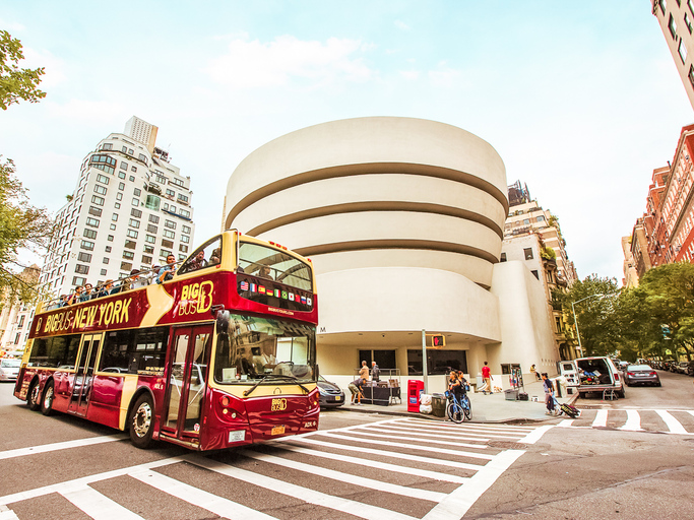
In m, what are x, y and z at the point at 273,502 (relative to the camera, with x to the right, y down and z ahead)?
(-0.90, 2.95, 4.29)

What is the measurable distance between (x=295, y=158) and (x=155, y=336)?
79.9ft

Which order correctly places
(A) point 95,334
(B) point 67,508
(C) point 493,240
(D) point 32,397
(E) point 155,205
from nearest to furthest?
(B) point 67,508, (A) point 95,334, (D) point 32,397, (C) point 493,240, (E) point 155,205

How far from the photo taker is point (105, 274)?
54.5 m

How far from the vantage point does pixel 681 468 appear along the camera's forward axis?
5.80 metres

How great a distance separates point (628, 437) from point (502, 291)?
87.7ft

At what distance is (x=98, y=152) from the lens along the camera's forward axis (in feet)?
201

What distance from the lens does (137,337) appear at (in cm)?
792

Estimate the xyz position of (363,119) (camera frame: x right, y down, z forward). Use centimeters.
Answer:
(129, -1152, 2897)

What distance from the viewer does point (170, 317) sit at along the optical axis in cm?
731

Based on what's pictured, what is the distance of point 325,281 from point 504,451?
2031 centimetres

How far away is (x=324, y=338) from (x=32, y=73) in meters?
23.0

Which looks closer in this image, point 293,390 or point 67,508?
point 67,508

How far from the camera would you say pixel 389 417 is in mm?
13693

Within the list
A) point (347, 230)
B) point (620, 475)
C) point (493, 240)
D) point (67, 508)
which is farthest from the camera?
point (493, 240)

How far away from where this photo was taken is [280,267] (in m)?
7.86

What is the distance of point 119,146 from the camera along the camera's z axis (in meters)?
63.5

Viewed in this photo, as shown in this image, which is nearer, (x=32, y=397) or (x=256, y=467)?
(x=256, y=467)

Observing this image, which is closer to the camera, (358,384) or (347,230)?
(358,384)

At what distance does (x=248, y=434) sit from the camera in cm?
602

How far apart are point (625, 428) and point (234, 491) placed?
11453 mm

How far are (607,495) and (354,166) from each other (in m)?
26.0

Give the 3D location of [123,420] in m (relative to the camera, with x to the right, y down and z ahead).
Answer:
(-4.93, 3.54, 7.62)
